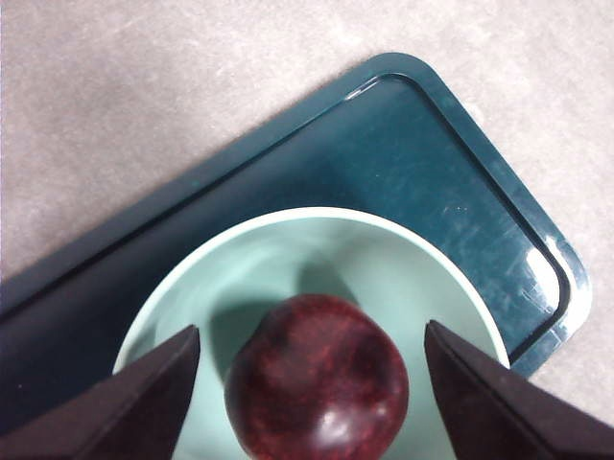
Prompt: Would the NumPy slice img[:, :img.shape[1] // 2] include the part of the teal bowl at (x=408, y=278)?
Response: no

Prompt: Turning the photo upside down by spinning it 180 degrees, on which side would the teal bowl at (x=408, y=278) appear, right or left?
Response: left

